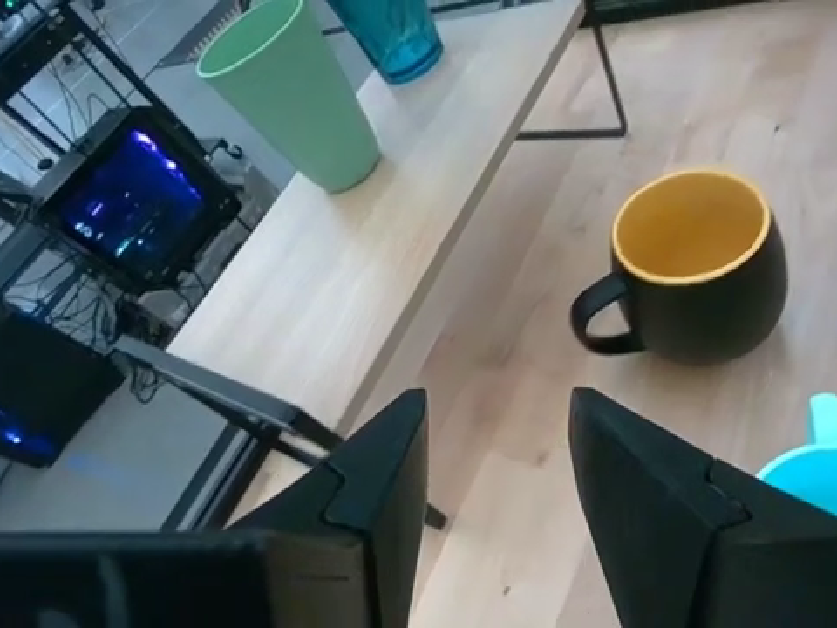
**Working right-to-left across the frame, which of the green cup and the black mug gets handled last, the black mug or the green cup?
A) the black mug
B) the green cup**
B

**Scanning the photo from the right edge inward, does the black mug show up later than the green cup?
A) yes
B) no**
B

